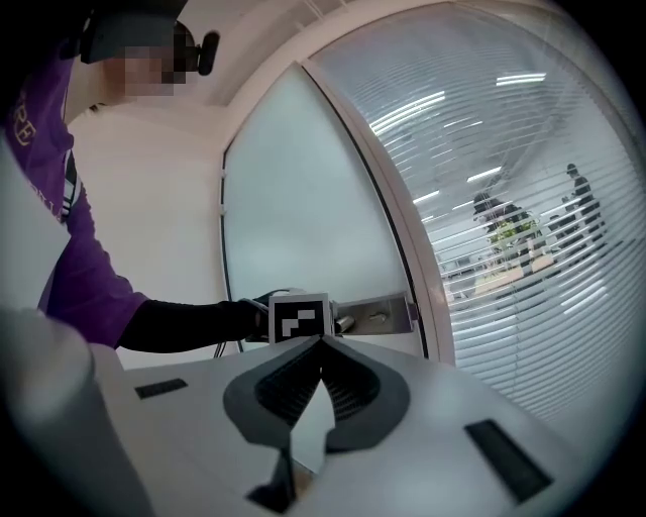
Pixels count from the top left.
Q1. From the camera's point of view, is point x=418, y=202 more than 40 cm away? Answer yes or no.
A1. no

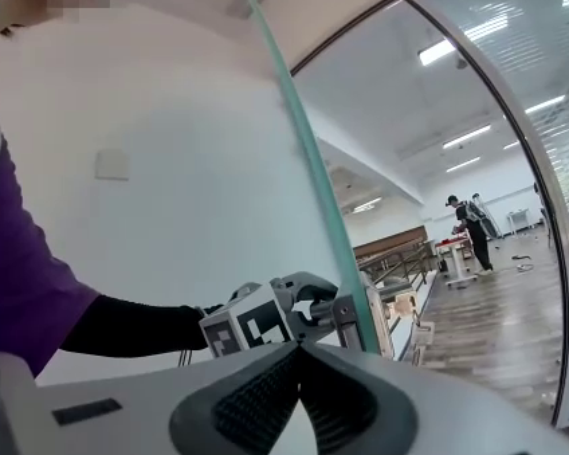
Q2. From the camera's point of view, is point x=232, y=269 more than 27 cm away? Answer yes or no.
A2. yes

